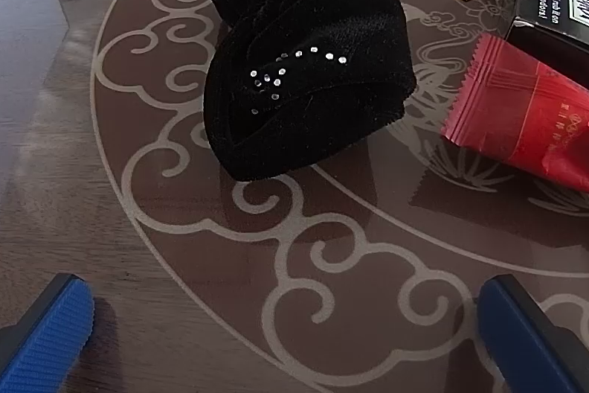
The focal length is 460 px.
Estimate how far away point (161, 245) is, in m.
0.123
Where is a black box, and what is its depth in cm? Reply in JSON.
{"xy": [576, 16], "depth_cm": 13.9}
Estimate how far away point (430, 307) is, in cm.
11.2
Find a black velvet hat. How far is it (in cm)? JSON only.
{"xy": [312, 66], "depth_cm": 11.4}
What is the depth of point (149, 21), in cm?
18.0
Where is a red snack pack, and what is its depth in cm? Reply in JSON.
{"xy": [523, 113], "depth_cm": 12.1}
